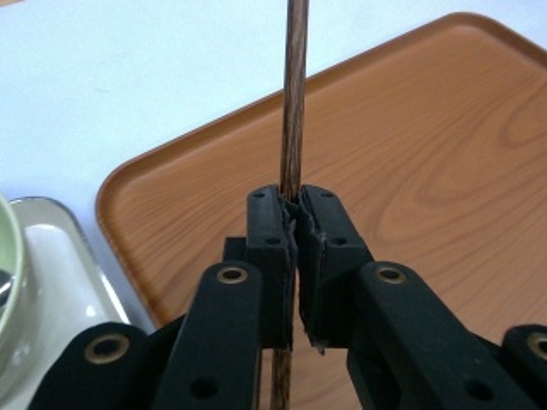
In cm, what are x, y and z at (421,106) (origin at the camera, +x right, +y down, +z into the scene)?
(11.2, -7.5, 28.8)

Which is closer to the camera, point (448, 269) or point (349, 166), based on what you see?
point (448, 269)

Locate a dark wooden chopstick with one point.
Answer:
(294, 94)

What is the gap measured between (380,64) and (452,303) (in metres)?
0.201

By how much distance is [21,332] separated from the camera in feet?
0.445

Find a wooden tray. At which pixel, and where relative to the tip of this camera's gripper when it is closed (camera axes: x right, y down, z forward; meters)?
(482, 171), offset (0.138, -0.029, 0.146)

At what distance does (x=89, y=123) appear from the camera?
9.81 inches

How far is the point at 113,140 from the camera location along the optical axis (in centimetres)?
24.3

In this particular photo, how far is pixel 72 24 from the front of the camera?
12.09 inches

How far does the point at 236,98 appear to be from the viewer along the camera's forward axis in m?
0.276

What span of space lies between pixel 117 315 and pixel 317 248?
0.141 metres

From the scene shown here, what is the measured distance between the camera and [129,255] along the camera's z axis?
0.199 m

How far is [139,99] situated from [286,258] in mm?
229

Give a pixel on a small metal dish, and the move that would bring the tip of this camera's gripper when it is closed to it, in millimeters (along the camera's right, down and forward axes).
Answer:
[67, 263], offset (-117, 26, 83)

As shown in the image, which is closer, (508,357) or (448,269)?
(508,357)

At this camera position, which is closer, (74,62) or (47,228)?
(47,228)

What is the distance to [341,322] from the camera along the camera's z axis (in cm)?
8.3

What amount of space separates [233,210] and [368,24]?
238 mm

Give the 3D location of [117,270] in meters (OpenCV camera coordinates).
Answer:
(-0.085, 0.036, 0.196)

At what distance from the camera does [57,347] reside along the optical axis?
0.174 metres
